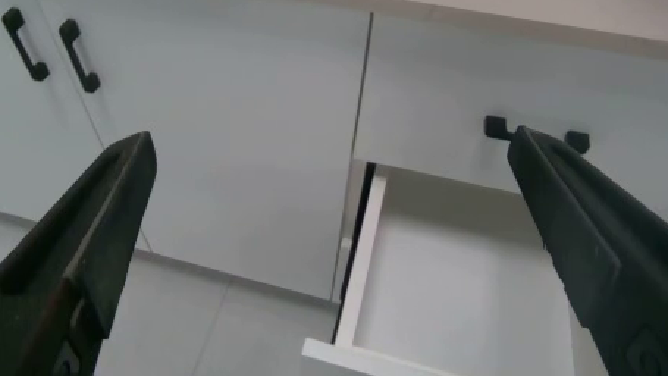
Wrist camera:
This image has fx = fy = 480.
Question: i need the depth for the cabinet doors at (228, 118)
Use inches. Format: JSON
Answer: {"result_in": 24.7}

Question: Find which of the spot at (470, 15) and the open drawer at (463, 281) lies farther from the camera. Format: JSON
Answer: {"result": "open drawer at (463, 281)"}

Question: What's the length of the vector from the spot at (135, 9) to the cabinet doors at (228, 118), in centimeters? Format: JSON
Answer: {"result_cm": 17.7}

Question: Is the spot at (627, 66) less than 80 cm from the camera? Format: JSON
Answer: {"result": true}

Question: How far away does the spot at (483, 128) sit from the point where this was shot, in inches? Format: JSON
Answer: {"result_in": 21.6}

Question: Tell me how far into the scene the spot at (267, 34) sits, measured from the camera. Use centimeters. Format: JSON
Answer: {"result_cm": 50.7}

